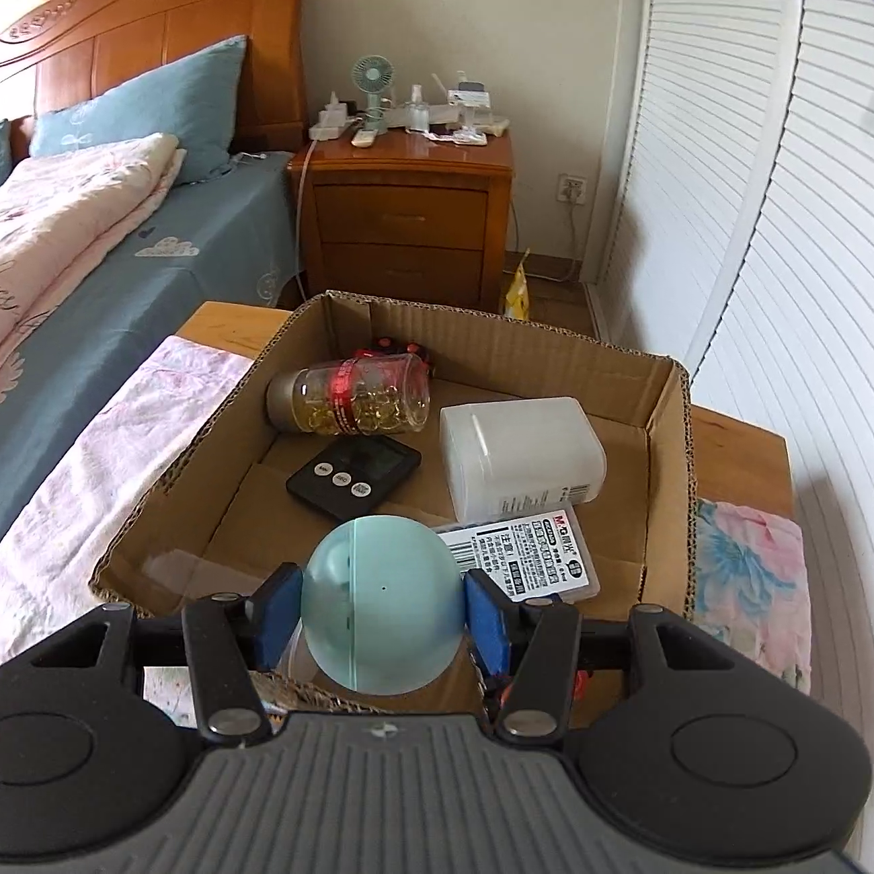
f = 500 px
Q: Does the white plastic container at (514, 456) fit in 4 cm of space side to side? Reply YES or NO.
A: NO
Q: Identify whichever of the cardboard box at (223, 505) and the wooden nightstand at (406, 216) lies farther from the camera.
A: wooden nightstand
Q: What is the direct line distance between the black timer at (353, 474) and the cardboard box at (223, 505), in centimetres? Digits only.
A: 8.0
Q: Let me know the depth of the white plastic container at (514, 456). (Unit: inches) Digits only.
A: 10.0
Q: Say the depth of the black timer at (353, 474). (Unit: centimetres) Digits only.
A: 28.6
